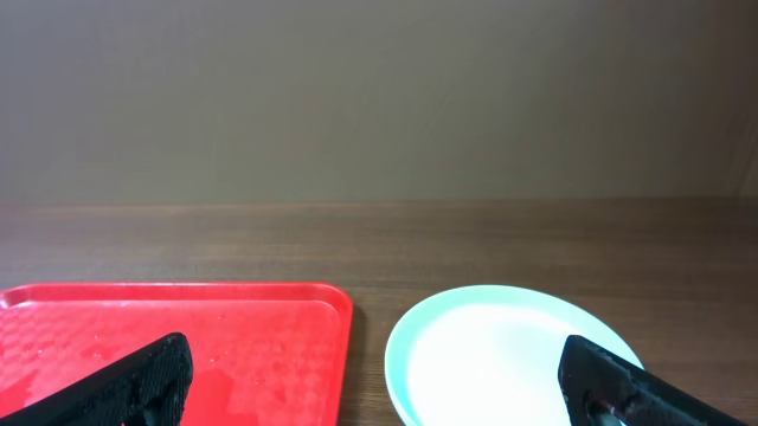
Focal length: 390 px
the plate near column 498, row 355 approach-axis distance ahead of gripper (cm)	17
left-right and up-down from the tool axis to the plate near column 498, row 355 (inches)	4 right; 7 down
